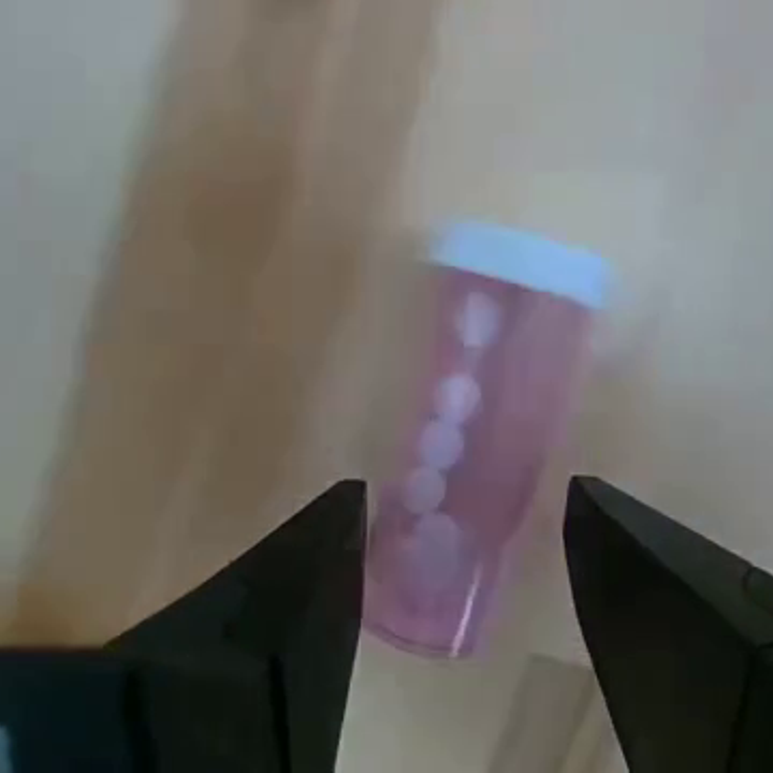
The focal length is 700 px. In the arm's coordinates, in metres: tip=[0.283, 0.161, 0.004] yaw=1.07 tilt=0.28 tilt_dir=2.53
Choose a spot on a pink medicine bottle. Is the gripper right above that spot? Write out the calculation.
Pink medicine bottle: pixel (464, 439)
Going straight down, the gripper lands at: (465, 495)
Offset right in the image ≈ 0.000 m
Offset up in the image ≈ 0.010 m
Image right, in the arm's axes = (cos(yaw), sin(yaw)) = (cos(1.07), sin(1.07)) = (0.480, 0.877)
Image up, in the arm's axes = (-sin(yaw), cos(yaw)) = (-0.877, 0.480)
Move = offset right * image right + offset up * image up = 0.000 * (0.480, 0.877) + 0.010 * (-0.877, 0.480) = (-0.009, 0.005) m
Target = tip + move = (0.283, 0.161) + (-0.009, 0.005) = (0.274, 0.166) m
Distance to move = sqrt((-0.009)^2 + 0.005^2) = 0.010 m
Lined up (within 0.02 m)? 0.010 < 0.02, so yes
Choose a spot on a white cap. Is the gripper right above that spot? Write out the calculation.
White cap: pixel (520, 263)
Going straight down, the gripper lands at: (465, 495)
Offset right in the image ≈ 0.009 m
Offset up in the image ≈ 0.040 m
Image right, in the arm's axes = (cos(yaw), sin(yaw)) = (cos(1.07), sin(1.07)) = (0.480, 0.877)
Image up, in the arm's axes = (-sin(yaw), cos(yaw)) = (-0.877, 0.480)
Move = offset right * image right + offset up * image up = 0.009 * (0.480, 0.877) + 0.040 * (-0.877, 0.480) = (-0.031, 0.027) m
Target = tip + move = (0.283, 0.161) + (-0.031, 0.027) = (0.252, 0.188) m
Distance to move = sqrt((-0.031)^2 + 0.027^2) = 0.041 m
Lined up (within 0.02 m)? 0.041 >= 0.02, so no
